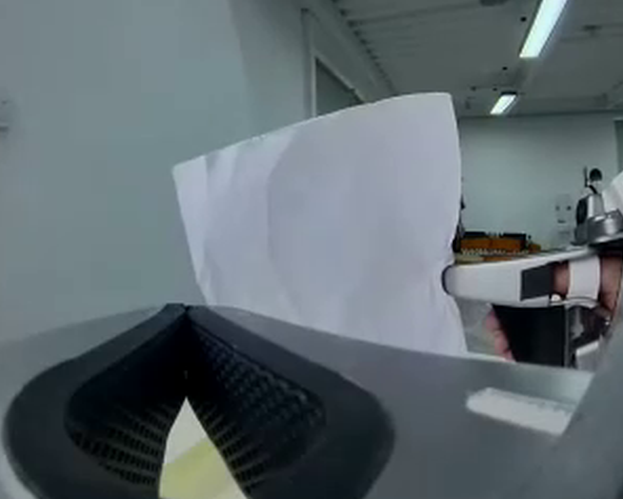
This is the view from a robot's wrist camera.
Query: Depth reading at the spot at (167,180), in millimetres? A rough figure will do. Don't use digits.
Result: One thousand twenty-three millimetres.
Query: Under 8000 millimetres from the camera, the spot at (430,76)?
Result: Yep.
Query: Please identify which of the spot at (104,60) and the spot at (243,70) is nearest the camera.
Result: The spot at (104,60).
